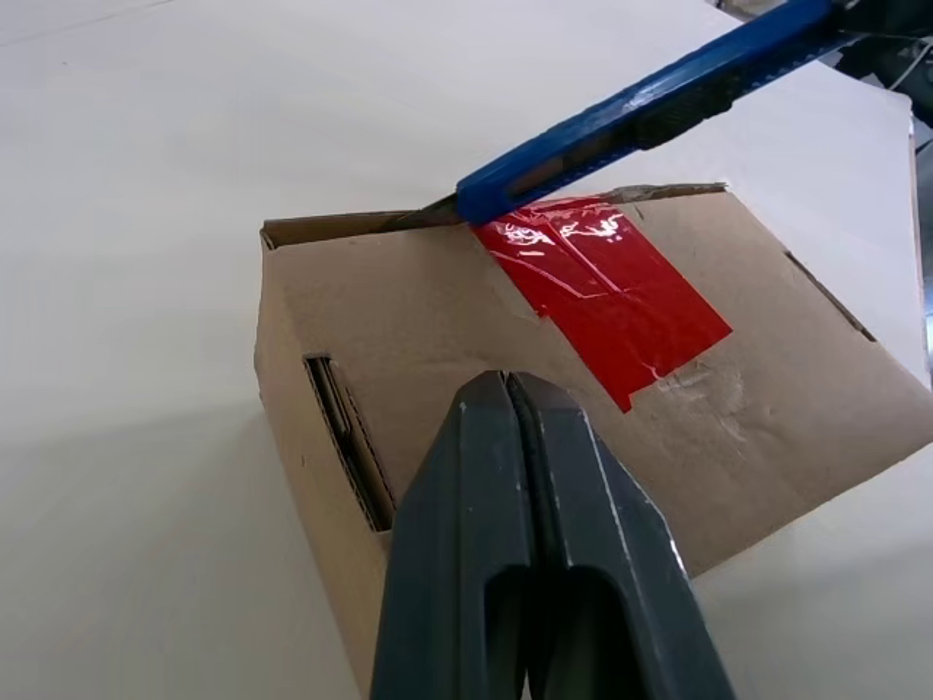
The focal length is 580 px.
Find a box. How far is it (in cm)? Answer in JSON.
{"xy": [731, 382], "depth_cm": 12.8}
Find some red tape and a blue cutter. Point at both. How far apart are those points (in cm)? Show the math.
Red tape: at (585, 269), depth ~ 13.6 cm
Blue cutter: at (691, 91), depth ~ 12.2 cm
Gap in the image plane ~ 4.2 cm
Depth gap = 13.6 - 12.2 = 1.4 cm
Total distance = sqrt(gap in the image plane**2 + depth gap**2) = sqrt(4.2**2 + 1.4**2) = 4.4 cm
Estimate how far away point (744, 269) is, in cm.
15.3
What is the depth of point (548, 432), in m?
0.07
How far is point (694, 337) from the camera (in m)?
0.13
